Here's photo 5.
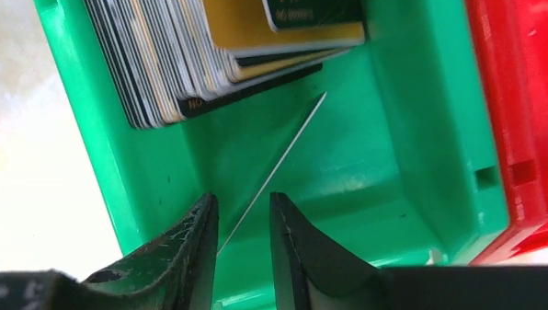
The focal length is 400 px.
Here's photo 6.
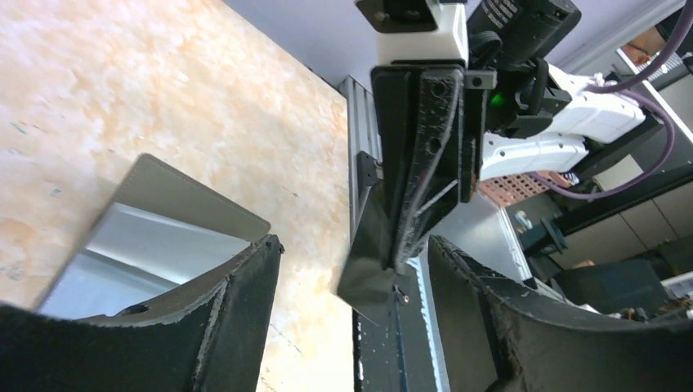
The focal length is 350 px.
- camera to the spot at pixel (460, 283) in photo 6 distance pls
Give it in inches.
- I'd say 4.0 inches.
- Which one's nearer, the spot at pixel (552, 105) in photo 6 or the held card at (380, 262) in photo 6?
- The held card at (380, 262) in photo 6, I think.
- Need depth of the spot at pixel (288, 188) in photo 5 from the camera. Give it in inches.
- It's roughly 7.8 inches from the lens.
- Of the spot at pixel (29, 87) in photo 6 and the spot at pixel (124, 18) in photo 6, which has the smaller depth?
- The spot at pixel (29, 87) in photo 6, it seems.
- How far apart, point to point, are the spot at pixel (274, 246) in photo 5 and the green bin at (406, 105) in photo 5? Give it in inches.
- About 2.8 inches.
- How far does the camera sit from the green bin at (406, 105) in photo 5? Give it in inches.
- The depth is 5.9 inches.
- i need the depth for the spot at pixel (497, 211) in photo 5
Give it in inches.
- Around 4.6 inches.
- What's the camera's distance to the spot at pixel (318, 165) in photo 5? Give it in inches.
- It's roughly 7.7 inches from the lens.
